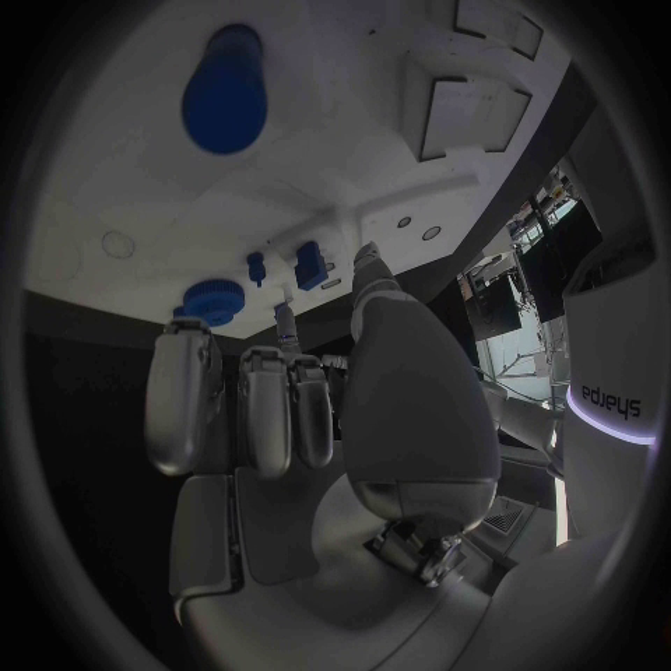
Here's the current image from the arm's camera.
### Would the blue block at pixel (311, 271) go between two walls 0.4 in apart?
no

